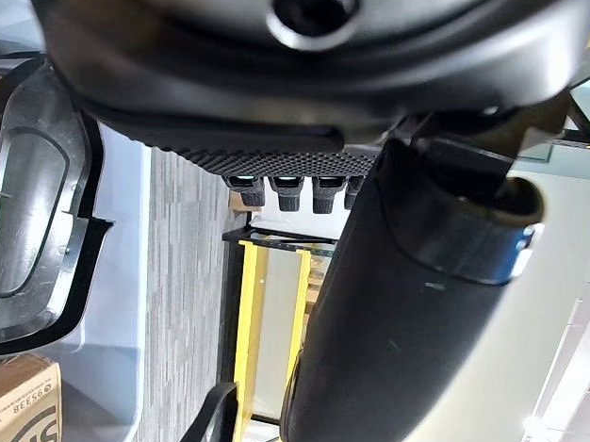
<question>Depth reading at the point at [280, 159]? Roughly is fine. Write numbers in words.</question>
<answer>eighty-seven millimetres</answer>
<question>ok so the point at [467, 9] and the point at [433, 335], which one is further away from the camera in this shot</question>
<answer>the point at [433, 335]</answer>
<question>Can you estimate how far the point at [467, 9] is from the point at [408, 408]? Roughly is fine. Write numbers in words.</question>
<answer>ninety millimetres</answer>
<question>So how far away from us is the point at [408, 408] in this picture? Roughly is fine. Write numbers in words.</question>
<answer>seventy-six millimetres</answer>
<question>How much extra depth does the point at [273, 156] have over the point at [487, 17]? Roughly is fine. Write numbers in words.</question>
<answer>forty-three millimetres</answer>
